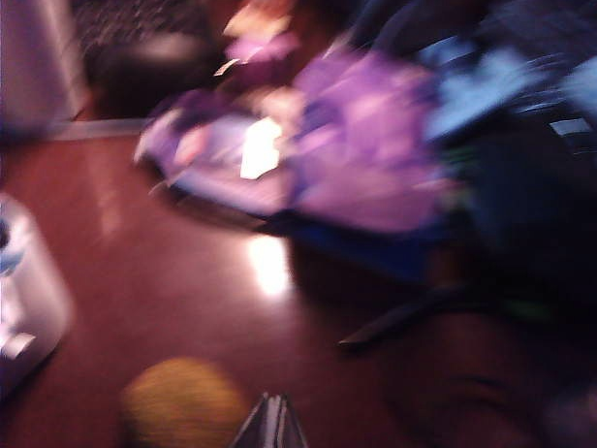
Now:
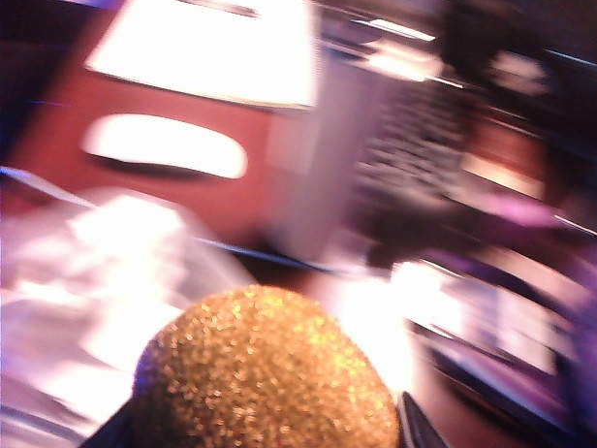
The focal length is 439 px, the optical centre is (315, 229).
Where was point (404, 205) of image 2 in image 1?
[140, 51]
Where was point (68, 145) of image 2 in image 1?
out of view
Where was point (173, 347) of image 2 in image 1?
moved
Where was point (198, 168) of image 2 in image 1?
out of view
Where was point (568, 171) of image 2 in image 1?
[349, 16]
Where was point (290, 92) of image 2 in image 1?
out of view
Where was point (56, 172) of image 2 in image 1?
out of view
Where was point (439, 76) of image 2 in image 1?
out of view
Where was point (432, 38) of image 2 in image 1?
out of view
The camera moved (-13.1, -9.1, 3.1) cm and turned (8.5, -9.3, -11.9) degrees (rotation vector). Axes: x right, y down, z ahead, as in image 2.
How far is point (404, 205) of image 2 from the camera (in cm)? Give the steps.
Same point in image 1: (140, 51)
Lens distortion: small
Without the rotation = (140, 51) rotated by (-8.5, 9.3, 11.9) degrees = (254, 107)
Parallax in x = 254 - 404 = -150 px
Pixels from centre = 254 - 315 = -61 px
Depth = (focal length × move right - pixels from centre × move ahead) / parallax = (439 × (-13.1) - (-61) × 3.1) / (-150) = (-5750.9 - (-189.1)) / (-150) = -5561.8 / (-150) = 37.1 cm
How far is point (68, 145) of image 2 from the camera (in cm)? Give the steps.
Same point in image 1: out of view, so can't triangulate
Depth by eye ≈ 39.6 cm
